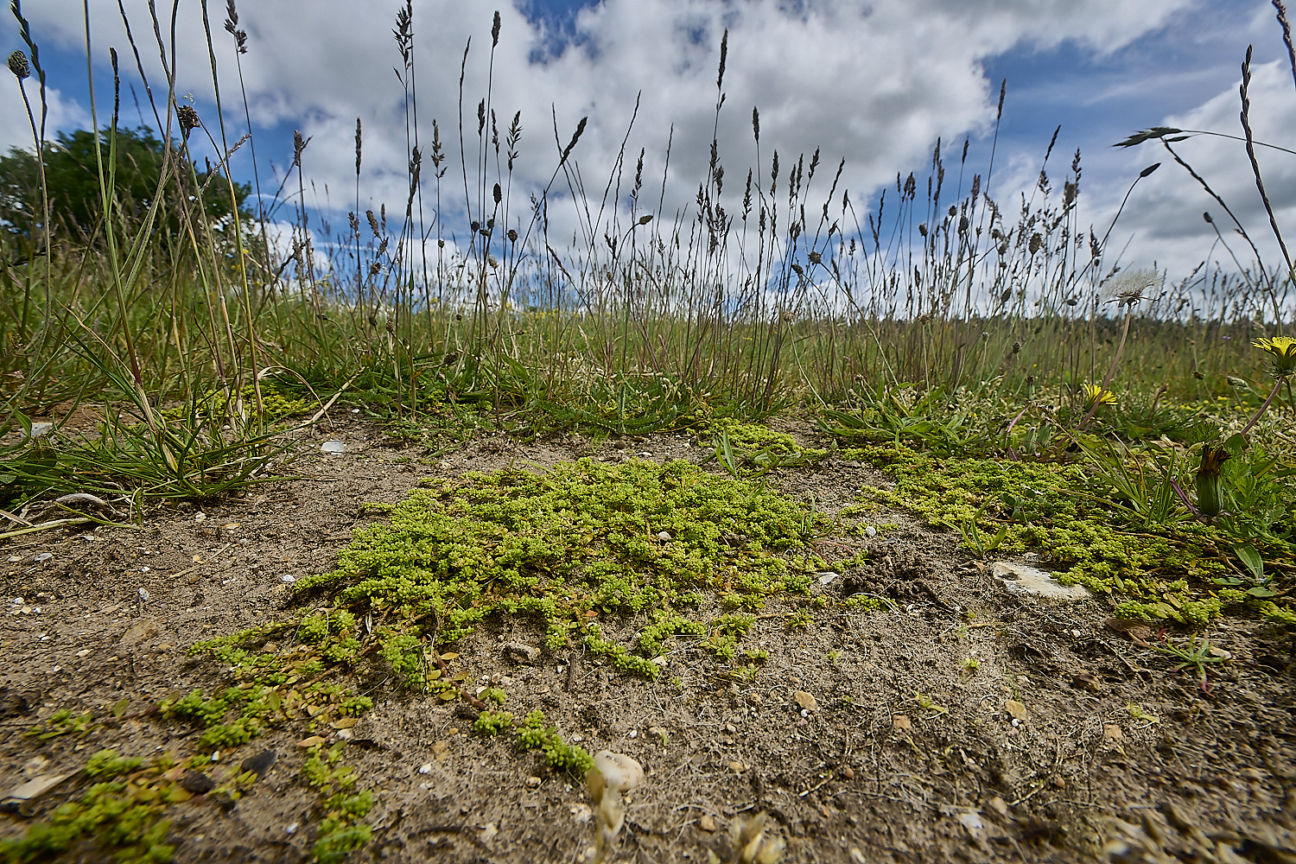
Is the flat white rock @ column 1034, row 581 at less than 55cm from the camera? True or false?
true
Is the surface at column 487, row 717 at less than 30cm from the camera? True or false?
true
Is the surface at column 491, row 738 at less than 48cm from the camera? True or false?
true
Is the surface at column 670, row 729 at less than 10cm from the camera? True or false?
false
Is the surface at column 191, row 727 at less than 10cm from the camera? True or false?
false
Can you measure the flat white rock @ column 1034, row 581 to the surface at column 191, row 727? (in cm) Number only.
31.6
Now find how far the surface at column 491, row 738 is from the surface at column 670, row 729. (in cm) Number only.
5.7
